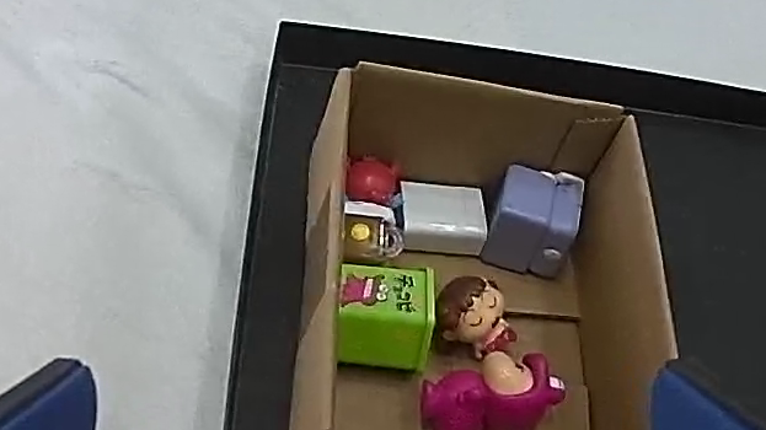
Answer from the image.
Rotate the picture 90 degrees clockwise: which edge, top or bottom, is the open cardboard box @ (615, 264) now closer to?
Answer: Bottom.
A graduated filter darkens the photo progressively toward its top edge. Which of the magenta toy or the white block @ (443, 218) gets darkened more?
Answer: The white block.
